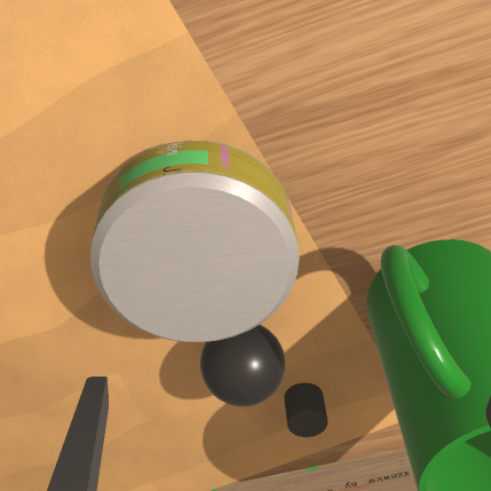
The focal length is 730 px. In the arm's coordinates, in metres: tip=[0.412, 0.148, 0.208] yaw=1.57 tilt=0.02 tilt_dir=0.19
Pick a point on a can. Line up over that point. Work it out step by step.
Can: at (195, 243)
Where the gripper would land: (248, 43)
Gap right in the picture ≈ -0.019 m
Gap up in the picture ≈ -0.067 m
Picture right, in the arm's axes = (cos(yaw), sin(yaw)) = (cos(1.57), sin(1.57)) = (0.001, 1.000)
Picture up, in the arm's axes = (-sin(yaw), cos(yaw)) = (-1.000, 0.001)
Move = gap right × picture right + gap up × picture up = -0.019 × (0.001, 1.000) + (-0.067) × (-1.000, 0.001) = (0.067, -0.019) m
Goal = tip + move = (0.412, 0.148) + (0.067, -0.019) = (0.479, 0.129) m
Distance to move = √(0.067² + (-0.019)²) = 0.070 m
Lined up before the move (within 0.02 m)? 0.070 ≥ 0.02, so no
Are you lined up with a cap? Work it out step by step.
Cap: at (306, 410)
Where the gripper would land: (248, 43)
Gap right in the picture ≈ 0.039 m
Gap up in the picture ≈ -0.177 m
Picture right, in the arm's axes = (cos(yaw), sin(yaw)) = (cos(1.57), sin(1.57)) = (0.001, 1.000)
Picture up, in the arm's axes = (-sin(yaw), cos(yaw)) = (-1.000, 0.001)
Move = gap right × picture right + gap up × picture up = 0.039 × (0.001, 1.000) + (-0.177) × (-1.000, 0.001) = (0.177, 0.039) m
Goal = tip + move = (0.412, 0.148) + (0.177, 0.039) = (0.589, 0.187) m
Distance to move = √(0.177² + 0.039²) = 0.181 m
Lined up (within 0.02 m)? 0.181 ≥ 0.02, so no
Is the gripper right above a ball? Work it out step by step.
Ball: at (244, 367)
Where the gripper would land: (248, 43)
Gap right in the picture ≈ 0.005 m
Gap up in the picture ≈ -0.133 m
Picture right, in the arm's axes = (cos(yaw), sin(yaw)) = (cos(1.57), sin(1.57)) = (0.001, 1.000)
Picture up, in the arm's axes = (-sin(yaw), cos(yaw)) = (-1.000, 0.001)
Move = gap right × picture right + gap up × picture up = 0.005 × (0.001, 1.000) + (-0.133) × (-1.000, 0.001) = (0.133, 0.005) m
Goal = tip + move = (0.412, 0.148) + (0.133, 0.005) = (0.545, 0.153) m
Distance to move = √(0.133² + 0.005²) = 0.133 m
Lined up (within 0.02 m)? 0.133 ≥ 0.02, so no
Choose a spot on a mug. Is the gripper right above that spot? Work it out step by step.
Mug: at (485, 359)
Where the gripper would land: (248, 43)
Gap right in the picture ≈ 0.088 m
Gap up in the picture ≈ -0.087 m
Picture right, in the arm's axes = (cos(yaw), sin(yaw)) = (cos(1.57), sin(1.57)) = (0.001, 1.000)
Picture up, in the arm's axes = (-sin(yaw), cos(yaw)) = (-1.000, 0.001)
Move = gap right × picture right + gap up × picture up = 0.088 × (0.001, 1.000) + (-0.087) × (-1.000, 0.001) = (0.087, 0.088) m
Goal = tip + move = (0.412, 0.148) + (0.087, 0.088) = (0.499, 0.236) m
Distance to move = √(0.087² + 0.088²) = 0.124 m
Lined up (within 0.02 m)? 0.124 ≥ 0.02, so no
